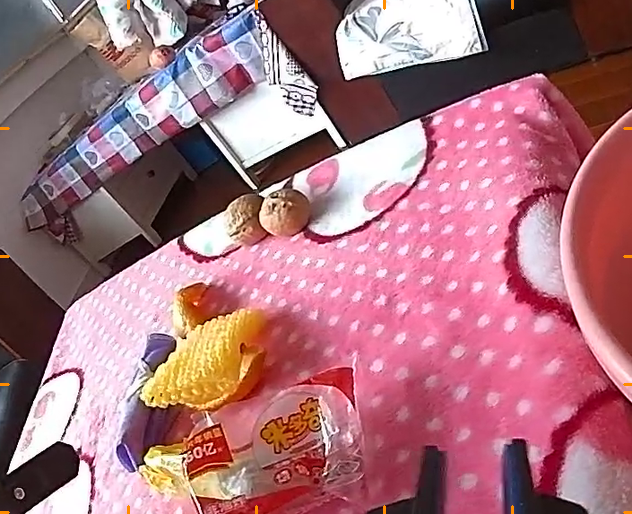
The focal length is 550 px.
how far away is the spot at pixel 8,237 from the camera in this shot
around 193.8 centimeters
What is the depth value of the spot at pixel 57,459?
around 22.9 centimeters
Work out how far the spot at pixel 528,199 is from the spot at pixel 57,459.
around 26.0 centimeters
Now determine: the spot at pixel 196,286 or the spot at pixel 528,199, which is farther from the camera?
the spot at pixel 196,286
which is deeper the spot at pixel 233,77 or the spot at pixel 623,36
the spot at pixel 233,77
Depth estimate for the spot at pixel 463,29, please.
around 122.1 centimeters
